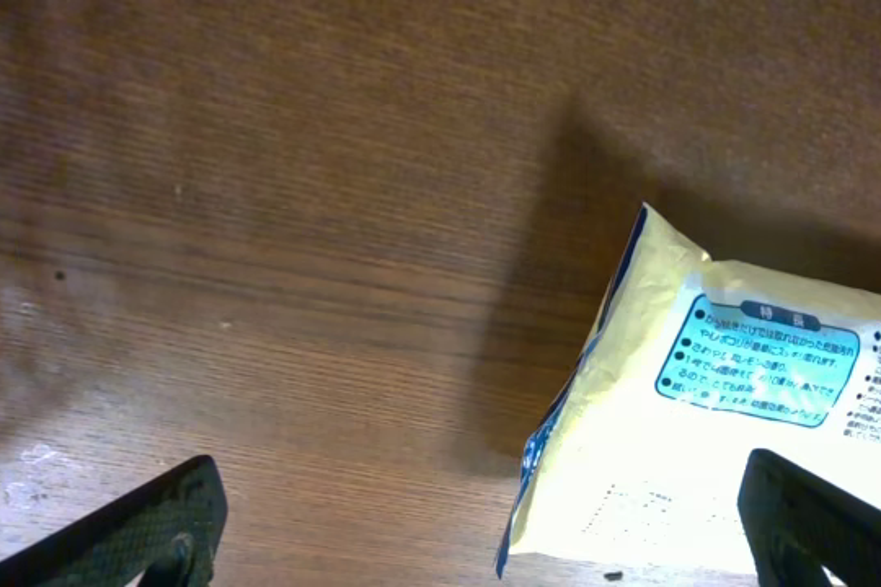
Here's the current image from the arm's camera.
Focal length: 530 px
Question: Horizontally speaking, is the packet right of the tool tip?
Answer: Yes.

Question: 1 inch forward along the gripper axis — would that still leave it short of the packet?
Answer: Yes.

